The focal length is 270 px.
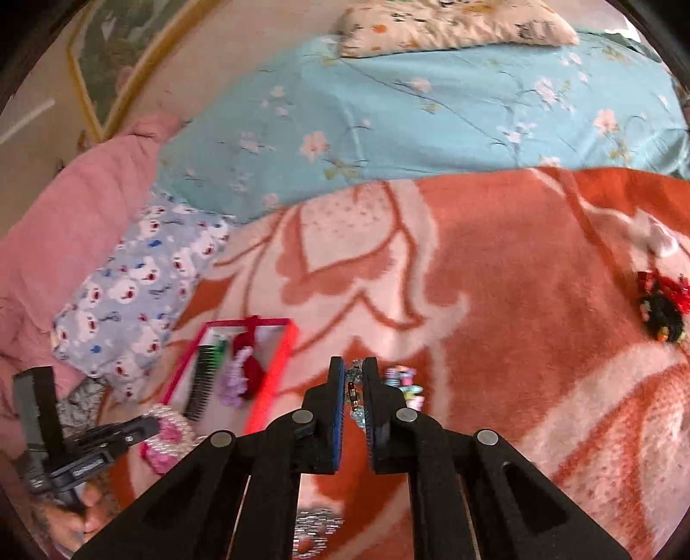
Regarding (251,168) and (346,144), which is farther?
(251,168)

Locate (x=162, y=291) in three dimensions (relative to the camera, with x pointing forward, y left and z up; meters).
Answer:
(0.491, 0.425, 0.010)

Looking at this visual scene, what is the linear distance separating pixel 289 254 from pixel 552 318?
0.449 meters

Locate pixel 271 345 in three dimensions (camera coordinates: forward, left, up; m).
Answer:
(0.376, 0.117, -0.074)

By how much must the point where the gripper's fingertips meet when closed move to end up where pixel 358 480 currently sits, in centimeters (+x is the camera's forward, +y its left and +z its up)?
(9.0, -0.6, -14.7)

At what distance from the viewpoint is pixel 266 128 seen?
1.427 feet

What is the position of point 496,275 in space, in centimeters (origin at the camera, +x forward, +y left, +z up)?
(30.1, -18.4, 2.5)

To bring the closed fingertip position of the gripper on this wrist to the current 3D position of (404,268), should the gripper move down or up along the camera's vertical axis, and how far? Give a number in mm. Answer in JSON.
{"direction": "up", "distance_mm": 78}

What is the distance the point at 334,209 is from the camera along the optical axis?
18.98 inches

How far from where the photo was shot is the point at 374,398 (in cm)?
9.0

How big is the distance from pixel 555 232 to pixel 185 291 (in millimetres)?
751

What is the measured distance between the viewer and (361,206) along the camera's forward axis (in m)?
0.457

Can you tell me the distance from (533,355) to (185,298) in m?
0.689

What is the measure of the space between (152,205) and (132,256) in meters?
0.198

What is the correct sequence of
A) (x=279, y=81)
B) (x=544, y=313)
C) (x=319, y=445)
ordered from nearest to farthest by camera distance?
(x=319, y=445)
(x=544, y=313)
(x=279, y=81)

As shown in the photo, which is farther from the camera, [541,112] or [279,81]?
[279,81]

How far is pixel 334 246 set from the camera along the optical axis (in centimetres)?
46.8

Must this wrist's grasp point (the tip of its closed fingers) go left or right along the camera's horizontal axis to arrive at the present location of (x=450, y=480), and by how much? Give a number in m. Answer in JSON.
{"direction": "right", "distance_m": 0.023}

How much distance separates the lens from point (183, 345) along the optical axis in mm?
472

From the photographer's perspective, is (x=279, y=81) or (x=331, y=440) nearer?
(x=331, y=440)

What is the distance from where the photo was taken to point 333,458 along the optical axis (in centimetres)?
6.7

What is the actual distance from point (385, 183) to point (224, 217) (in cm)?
46.4

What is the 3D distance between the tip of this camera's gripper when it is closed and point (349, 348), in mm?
208

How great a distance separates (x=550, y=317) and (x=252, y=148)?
59.6 cm

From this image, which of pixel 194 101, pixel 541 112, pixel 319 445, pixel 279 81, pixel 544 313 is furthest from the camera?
pixel 194 101

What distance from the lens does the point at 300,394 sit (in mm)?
308

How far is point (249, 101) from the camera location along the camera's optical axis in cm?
39.9
